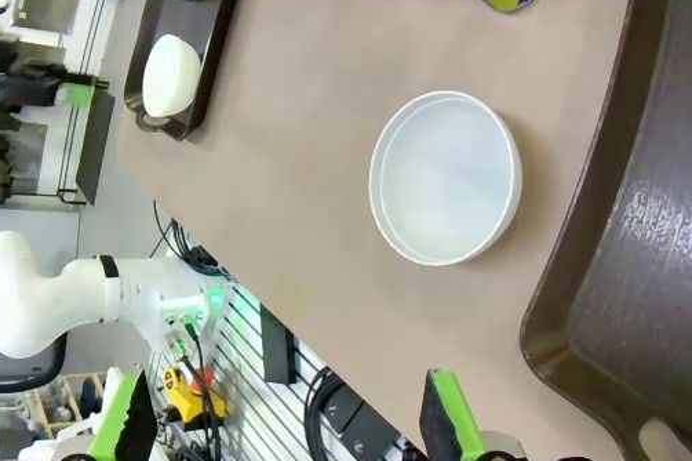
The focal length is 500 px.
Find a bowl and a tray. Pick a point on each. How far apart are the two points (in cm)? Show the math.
Bowl: at (445, 163), depth ≈ 34.9 cm
Tray: at (618, 329), depth ≈ 24.8 cm
Gap across the image ≈ 13.5 cm
Depth gap = 34.9 − 24.8 = 10.1 cm
Distance = √(gap across the image² + depth gap²) = √(13.5² + 10.1²) = 16.9 cm
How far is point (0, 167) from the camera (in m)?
3.38
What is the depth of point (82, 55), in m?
3.60
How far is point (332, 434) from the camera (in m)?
0.65
